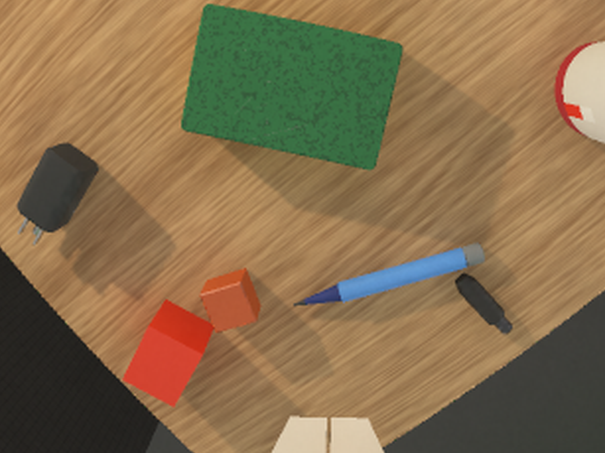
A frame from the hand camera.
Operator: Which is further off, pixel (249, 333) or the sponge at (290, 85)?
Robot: Pixel (249, 333).
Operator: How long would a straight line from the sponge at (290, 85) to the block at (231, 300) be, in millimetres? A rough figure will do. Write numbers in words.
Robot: One hundred thirty-six millimetres.
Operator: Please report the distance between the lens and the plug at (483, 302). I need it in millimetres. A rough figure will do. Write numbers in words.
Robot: Three hundred eighty-eight millimetres.
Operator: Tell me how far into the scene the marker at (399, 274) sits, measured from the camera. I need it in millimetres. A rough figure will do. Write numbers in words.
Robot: Three hundred eighty-six millimetres.
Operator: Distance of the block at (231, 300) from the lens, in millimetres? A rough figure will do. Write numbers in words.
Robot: Three hundred seventy-nine millimetres.
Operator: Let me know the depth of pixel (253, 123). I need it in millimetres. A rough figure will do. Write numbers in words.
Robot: Three hundred forty-two millimetres.
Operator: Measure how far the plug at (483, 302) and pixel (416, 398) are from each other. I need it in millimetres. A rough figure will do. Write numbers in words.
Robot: Ninety millimetres.
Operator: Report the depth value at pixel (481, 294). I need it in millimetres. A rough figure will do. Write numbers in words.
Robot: Three hundred eighty-seven millimetres.
